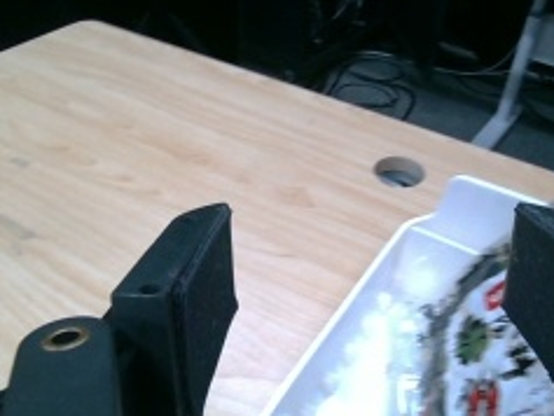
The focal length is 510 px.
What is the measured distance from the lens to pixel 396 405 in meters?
0.308

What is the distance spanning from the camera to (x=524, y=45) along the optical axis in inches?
56.43

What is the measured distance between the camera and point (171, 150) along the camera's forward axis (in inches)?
20.52

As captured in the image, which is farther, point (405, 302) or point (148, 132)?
point (148, 132)

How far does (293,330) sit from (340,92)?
4.975 ft

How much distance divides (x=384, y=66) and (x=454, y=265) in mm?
1716

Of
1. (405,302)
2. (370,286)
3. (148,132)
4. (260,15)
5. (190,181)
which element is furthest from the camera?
(260,15)

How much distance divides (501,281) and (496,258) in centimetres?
1.8

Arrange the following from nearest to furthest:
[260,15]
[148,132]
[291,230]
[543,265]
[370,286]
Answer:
[543,265] → [370,286] → [291,230] → [148,132] → [260,15]

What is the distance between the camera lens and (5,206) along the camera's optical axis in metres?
0.468

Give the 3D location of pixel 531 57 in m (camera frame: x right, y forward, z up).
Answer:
(0.763, 1.462, 0.453)

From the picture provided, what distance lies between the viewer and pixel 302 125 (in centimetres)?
55.1

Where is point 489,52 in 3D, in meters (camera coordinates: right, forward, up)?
(0.793, 1.835, 0.580)

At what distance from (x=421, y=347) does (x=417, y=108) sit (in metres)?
1.488

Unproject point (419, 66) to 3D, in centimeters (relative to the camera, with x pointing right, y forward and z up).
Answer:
(48.2, 168.5, 47.7)

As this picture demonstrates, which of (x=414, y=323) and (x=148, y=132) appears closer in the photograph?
(x=414, y=323)

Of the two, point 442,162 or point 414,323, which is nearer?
point 414,323

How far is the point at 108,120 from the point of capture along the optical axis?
56.8 cm

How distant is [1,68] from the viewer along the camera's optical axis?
0.658 m

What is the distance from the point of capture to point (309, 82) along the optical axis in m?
1.806

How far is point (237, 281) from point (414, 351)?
14.3 centimetres

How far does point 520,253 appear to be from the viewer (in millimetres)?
97

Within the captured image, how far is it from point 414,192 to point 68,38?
1.727ft
